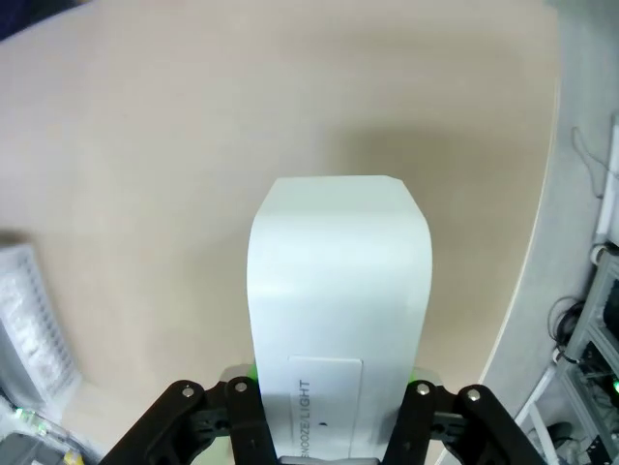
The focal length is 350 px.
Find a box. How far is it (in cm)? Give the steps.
Pixel: (338, 291)
Opposite edges: (250, 318), (424, 318)
Apparent span = 424 - 250 = 174 px
True span ≈ 4.8 cm
Depth = focal length * true span / apparent span = 350 * 4.8 / 174 = 9.7 cm
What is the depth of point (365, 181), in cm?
12.1
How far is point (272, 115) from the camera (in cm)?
21.5
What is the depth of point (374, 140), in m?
0.214
